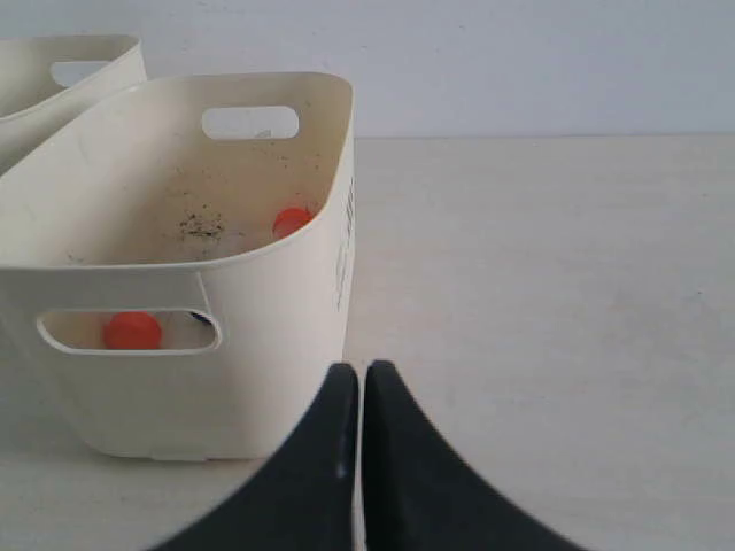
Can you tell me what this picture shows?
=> Two cream-coloured bins with cut-out handles sit on the left of a pale surface against a light wall, one with reddish-orange round objects inside, while two dark gripper fingers reach in from the bottom.
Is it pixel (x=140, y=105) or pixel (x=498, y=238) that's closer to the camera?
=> pixel (x=140, y=105)
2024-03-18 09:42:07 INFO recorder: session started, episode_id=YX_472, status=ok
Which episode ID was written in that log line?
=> YX_472
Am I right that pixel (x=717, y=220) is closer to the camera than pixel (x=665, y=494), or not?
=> nope
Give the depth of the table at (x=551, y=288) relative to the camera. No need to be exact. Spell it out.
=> forty-two centimetres
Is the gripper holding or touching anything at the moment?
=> No, it's holding nothing
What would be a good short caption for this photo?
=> Cream bins beside a dark gripper
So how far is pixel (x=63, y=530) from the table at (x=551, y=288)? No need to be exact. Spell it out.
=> thirty-four centimetres
